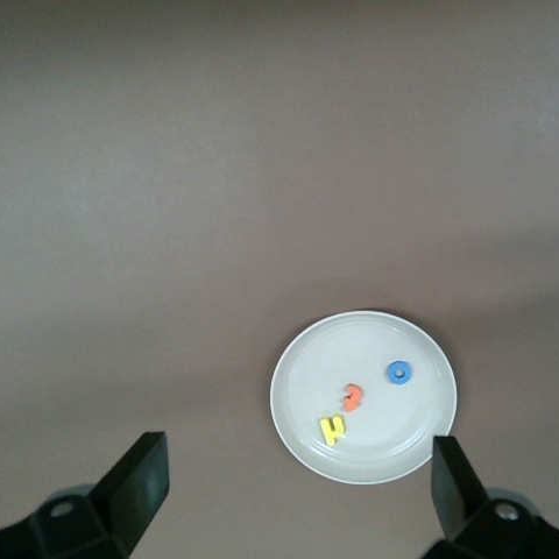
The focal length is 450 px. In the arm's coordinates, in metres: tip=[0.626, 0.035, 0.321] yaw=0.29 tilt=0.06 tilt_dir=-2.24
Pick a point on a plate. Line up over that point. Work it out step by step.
Plate: pixel (362, 384)
Spot straight below the gripper: (336, 291)
Error right in the picture ~ 0.027 m
Error up in the picture ~ -0.104 m
Picture right, in the arm's axes = (cos(yaw), sin(yaw)) = (cos(0.29), sin(0.29)) = (0.958, 0.286)
Picture up, in the arm's axes = (-sin(yaw), cos(yaw)) = (-0.286, 0.958)
Move = error right * picture right + error up * picture up = 0.027 * (0.958, 0.286) + (-0.104) * (-0.286, 0.958) = (0.056, -0.092) m
Goal = tip + move = (0.626, 0.035) + (0.056, -0.092) = (0.682, -0.057) m
Length of the move = sqrt(0.056**2 + (-0.092)**2) = 0.108 m
Lined up before the move (within 0.02 m)? 0.108 >= 0.02, so no
